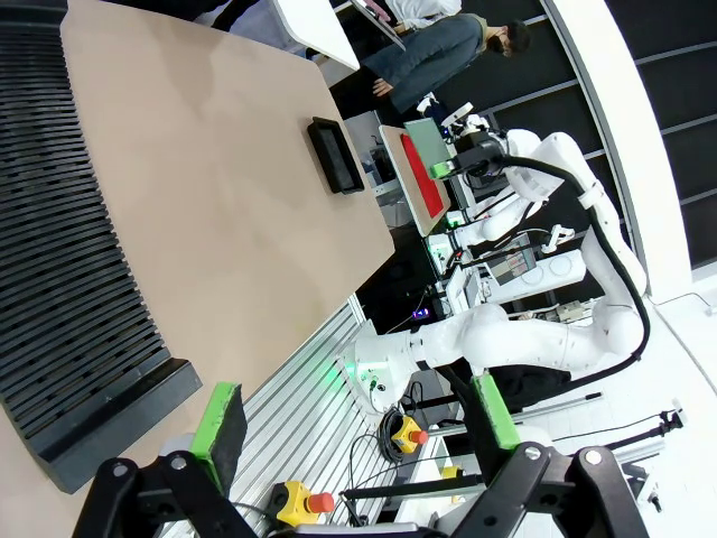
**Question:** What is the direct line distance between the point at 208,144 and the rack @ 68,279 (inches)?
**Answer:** 13.0 inches

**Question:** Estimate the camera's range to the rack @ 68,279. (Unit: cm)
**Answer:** 29.1 centimeters

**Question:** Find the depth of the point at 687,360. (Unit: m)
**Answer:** 2.689 meters

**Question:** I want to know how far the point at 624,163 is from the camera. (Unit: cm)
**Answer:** 379.5 centimeters

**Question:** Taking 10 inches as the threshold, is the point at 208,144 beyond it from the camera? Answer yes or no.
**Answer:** yes

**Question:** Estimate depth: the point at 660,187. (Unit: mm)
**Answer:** 3699 millimeters

